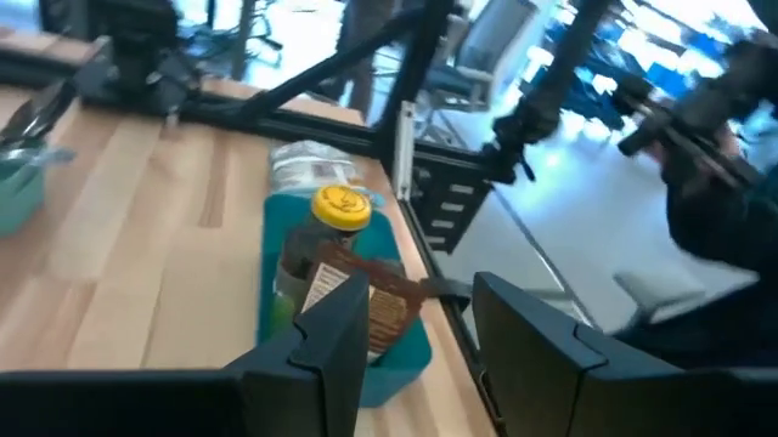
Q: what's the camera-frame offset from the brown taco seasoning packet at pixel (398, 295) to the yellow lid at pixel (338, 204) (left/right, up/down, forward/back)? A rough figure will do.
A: 47 mm to the left, 63 mm up and 55 mm forward
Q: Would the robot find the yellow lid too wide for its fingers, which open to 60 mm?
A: Nope
